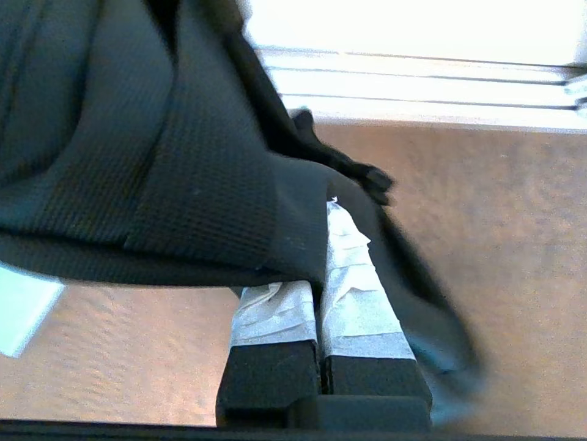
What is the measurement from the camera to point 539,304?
0.816 m

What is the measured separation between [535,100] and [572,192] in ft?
0.730

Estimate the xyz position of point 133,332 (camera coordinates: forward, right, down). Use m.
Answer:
(0.671, -0.279, 0.196)

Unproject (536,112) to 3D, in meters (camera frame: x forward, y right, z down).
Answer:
(0.724, 0.428, -0.190)

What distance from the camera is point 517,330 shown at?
0.810 m

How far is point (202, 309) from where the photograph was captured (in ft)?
2.278

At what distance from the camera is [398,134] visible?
0.694m

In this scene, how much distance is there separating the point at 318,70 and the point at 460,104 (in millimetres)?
255

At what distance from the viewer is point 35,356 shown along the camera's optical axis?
25.33 inches

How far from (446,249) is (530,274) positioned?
188mm

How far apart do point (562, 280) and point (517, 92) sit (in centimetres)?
39.2

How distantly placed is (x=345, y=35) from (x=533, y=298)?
0.624 m

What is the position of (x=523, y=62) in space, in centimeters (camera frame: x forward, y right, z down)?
(70.9, 39.6, -27.2)

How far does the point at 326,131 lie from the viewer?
663 mm

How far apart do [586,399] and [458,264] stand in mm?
406

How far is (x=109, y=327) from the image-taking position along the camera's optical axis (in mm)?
664

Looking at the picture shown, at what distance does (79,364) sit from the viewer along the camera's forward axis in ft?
2.152

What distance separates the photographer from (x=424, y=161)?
2.426 ft
